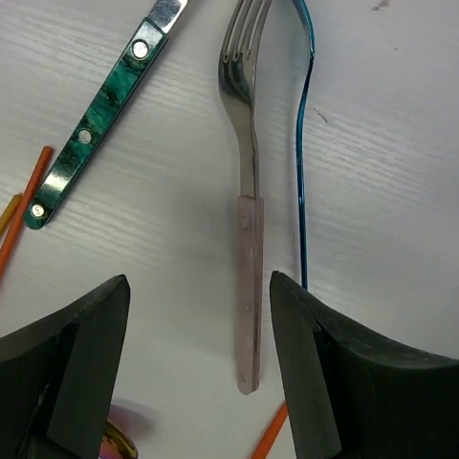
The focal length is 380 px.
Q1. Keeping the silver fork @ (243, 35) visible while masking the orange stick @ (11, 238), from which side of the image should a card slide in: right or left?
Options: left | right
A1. left

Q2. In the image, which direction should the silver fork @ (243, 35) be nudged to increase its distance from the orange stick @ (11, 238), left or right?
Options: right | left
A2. right

